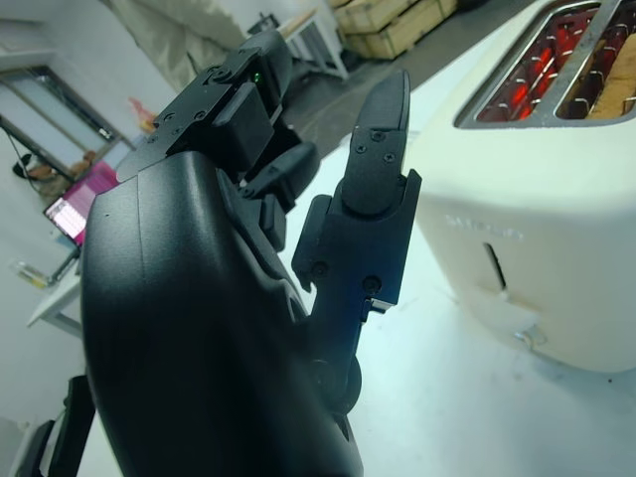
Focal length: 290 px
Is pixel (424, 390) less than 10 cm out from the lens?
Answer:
no
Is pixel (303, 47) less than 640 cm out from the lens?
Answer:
yes
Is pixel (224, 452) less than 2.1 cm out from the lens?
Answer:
no
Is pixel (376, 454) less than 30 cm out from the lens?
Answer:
yes
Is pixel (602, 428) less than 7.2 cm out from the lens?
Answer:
no
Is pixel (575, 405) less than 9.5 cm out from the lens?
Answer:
no
